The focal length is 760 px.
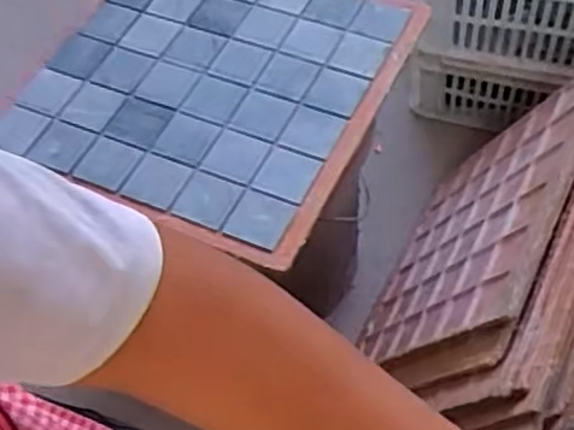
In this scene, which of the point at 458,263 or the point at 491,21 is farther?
the point at 491,21

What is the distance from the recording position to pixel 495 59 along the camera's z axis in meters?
0.99

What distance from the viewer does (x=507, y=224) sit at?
753mm

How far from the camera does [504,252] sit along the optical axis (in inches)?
28.06

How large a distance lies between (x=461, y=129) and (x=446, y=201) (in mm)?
186

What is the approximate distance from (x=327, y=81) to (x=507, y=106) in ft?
1.38

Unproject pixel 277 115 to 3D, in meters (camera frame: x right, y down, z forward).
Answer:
(-0.008, -0.093, 0.722)

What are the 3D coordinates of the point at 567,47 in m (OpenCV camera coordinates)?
(0.345, -0.206, 0.941)

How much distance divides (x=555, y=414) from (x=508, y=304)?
4.00 inches

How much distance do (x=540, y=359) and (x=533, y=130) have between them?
0.32m

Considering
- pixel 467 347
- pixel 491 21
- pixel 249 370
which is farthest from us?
pixel 491 21

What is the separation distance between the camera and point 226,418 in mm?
350

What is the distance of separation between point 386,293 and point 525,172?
0.875ft

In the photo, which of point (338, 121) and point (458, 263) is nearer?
point (338, 121)

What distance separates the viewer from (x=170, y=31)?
30.65 inches

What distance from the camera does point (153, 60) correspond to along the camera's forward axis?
0.76 m

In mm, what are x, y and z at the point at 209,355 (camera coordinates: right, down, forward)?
(-35, 63, 340)

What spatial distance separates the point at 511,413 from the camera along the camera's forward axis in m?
0.58

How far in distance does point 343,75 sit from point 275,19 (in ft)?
0.31

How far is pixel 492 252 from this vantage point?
74.3 centimetres

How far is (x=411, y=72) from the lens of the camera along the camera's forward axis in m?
1.07

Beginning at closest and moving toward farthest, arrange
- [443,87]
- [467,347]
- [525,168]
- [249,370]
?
[249,370] → [467,347] → [525,168] → [443,87]

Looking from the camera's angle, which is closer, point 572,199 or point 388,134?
point 572,199
